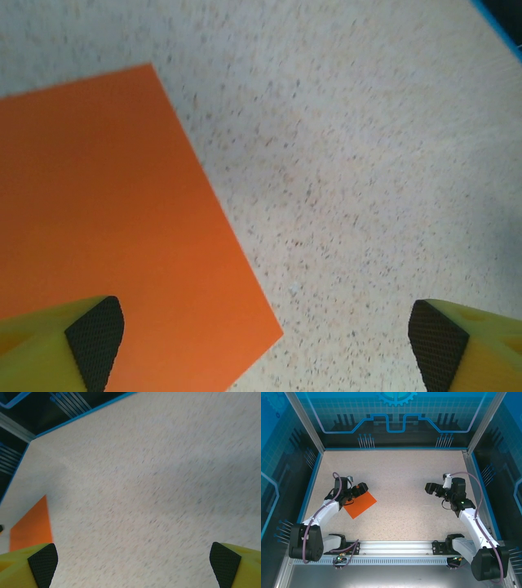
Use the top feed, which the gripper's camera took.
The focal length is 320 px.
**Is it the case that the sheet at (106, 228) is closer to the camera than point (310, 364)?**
yes

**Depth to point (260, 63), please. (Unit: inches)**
8.8 inches

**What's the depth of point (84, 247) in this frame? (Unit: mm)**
154 millimeters

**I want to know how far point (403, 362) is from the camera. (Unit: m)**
0.282 meters

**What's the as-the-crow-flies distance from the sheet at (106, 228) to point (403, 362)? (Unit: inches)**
10.8 inches

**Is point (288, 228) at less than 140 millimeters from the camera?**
no

